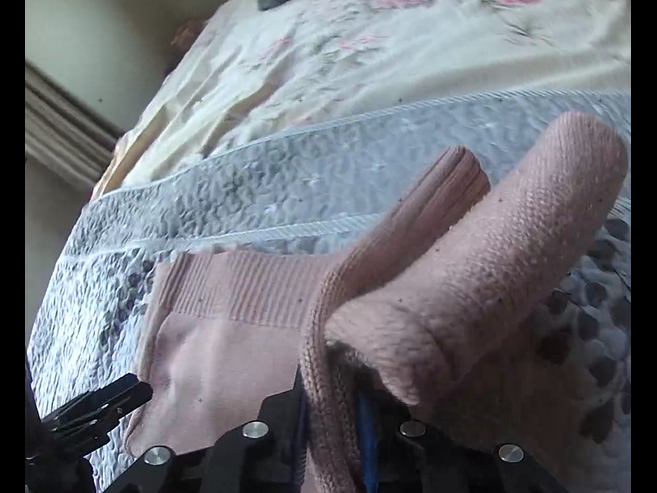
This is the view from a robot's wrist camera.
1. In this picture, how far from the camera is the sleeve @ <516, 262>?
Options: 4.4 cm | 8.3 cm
8.3 cm
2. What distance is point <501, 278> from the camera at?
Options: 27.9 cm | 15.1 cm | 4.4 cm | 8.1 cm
8.1 cm
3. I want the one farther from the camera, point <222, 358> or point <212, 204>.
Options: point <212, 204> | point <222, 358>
point <212, 204>
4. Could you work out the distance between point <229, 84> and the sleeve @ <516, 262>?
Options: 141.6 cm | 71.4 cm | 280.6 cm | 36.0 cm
71.4 cm
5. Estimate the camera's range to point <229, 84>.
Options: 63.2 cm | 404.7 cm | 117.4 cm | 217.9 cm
63.2 cm
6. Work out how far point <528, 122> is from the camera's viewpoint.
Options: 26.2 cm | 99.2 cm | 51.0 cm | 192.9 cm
26.2 cm
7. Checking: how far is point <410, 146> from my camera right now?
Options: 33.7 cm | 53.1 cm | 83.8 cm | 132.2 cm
33.7 cm
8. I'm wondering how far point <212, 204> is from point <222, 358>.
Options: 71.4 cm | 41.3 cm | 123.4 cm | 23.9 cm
23.9 cm
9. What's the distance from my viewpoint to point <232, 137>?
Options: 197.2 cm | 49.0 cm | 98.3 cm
49.0 cm
